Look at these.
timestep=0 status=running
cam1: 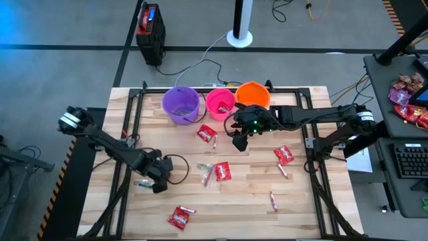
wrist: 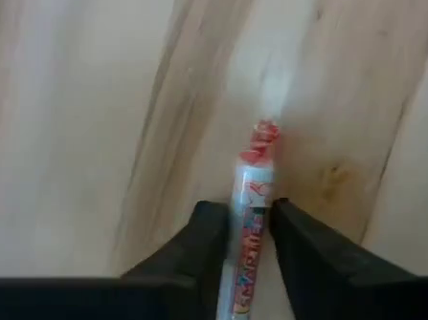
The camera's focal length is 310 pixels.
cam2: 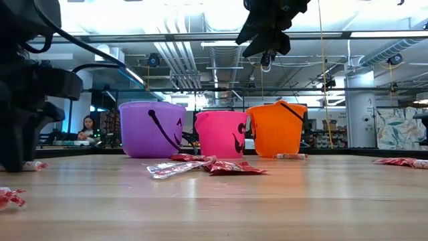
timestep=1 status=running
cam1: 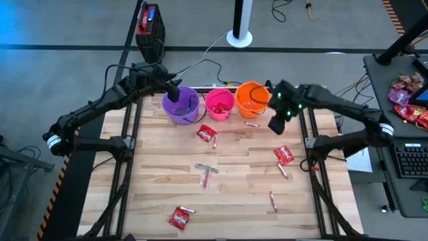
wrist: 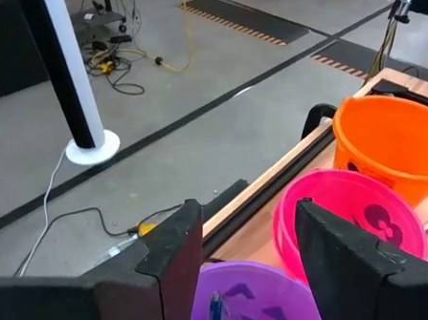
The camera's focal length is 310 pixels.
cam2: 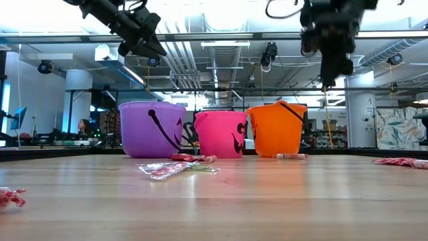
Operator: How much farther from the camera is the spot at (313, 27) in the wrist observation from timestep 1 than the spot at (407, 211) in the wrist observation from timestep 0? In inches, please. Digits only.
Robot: 114.8
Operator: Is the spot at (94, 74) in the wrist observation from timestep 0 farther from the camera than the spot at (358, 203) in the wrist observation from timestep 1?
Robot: No
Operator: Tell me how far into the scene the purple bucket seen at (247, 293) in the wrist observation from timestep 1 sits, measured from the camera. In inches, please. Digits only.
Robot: 11.1
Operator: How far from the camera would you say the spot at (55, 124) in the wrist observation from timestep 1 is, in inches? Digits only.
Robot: 75.9
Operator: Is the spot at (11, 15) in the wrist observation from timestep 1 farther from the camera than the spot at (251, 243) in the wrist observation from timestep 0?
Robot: Yes
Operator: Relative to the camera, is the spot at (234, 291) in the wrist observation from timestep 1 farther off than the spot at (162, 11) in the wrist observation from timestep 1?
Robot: No
